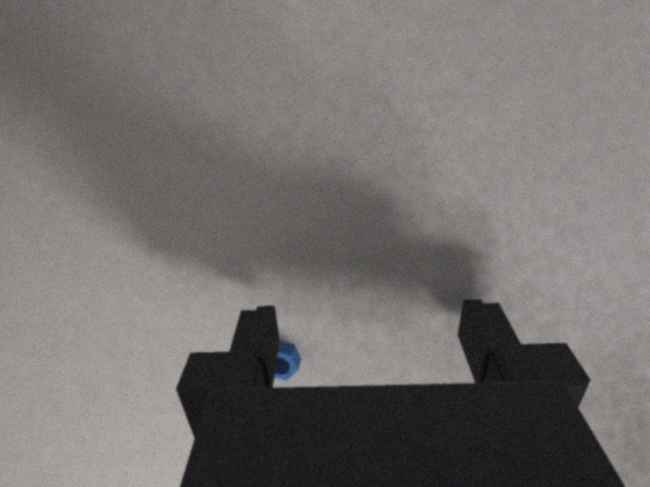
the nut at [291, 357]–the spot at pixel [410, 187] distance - 95 mm.
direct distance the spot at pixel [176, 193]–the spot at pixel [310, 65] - 77 mm.
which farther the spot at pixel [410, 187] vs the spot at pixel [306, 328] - The spot at pixel [306, 328].
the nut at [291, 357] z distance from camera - 187 mm.
